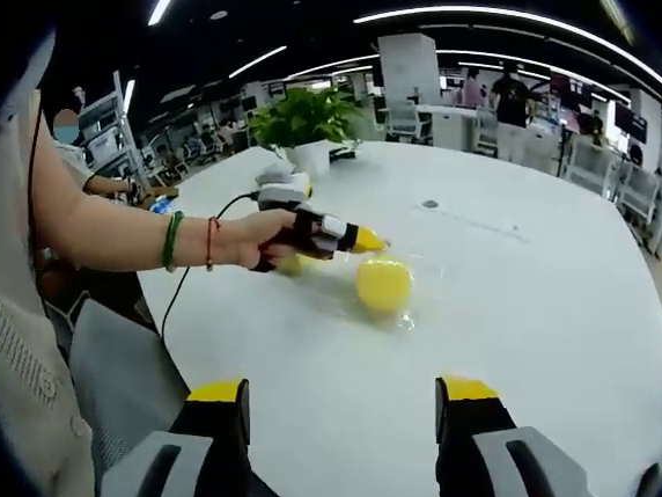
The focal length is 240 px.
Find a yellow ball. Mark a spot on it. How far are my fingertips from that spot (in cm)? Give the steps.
Where the fingertips would meet: at (362, 373), depth ≈ 12.8 cm
Yellow ball: at (383, 284), depth ≈ 31.2 cm
Forward = object depth - fingertip depth = 31.2 - 12.8 = 18.4 cm
Right of the fingertips ≈ 4.2 cm
Down from the fingertips ≈ -4.2 cm
Total distance = √(forward² + right² + down²) = √(18.4² + 4.2² + (-4.2)²) = 19.3 cm
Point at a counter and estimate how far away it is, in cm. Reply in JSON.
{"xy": [527, 301], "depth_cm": 29.8}
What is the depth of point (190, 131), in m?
4.104
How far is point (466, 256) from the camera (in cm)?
39.6
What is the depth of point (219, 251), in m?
0.271
